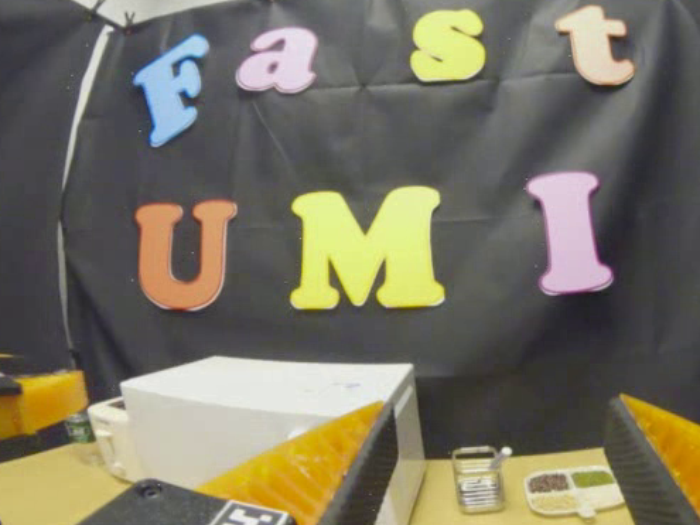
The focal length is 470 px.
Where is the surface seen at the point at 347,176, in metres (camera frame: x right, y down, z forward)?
(-0.012, -0.228, 1.060)

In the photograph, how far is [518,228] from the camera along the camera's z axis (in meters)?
0.938

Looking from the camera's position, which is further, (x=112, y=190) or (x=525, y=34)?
(x=112, y=190)

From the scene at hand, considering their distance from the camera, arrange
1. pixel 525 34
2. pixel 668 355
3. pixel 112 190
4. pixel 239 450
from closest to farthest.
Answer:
pixel 239 450
pixel 668 355
pixel 525 34
pixel 112 190

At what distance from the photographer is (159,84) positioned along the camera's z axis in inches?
46.80

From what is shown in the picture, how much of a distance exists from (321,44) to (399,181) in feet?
1.671

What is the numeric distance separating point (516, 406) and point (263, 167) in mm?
875

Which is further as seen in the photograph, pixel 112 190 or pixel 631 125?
pixel 112 190

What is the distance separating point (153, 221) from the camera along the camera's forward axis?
1.143 meters

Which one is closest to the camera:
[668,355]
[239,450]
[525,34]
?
[239,450]

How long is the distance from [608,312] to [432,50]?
0.855 m

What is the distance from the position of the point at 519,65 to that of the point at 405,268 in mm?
637

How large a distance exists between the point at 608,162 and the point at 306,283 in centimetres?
76.8

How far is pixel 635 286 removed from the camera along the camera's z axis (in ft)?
2.795

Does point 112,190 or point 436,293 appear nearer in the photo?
point 436,293

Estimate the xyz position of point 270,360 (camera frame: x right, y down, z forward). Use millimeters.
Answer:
(-197, 259, 1052)

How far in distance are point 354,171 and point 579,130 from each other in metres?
0.549

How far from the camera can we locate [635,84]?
87.1 cm

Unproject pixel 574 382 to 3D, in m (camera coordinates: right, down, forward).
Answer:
(0.472, 0.312, 0.875)

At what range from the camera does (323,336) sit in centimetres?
103.3

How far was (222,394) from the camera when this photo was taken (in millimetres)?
622

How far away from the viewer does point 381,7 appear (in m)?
1.088

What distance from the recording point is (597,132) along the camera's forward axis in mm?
901
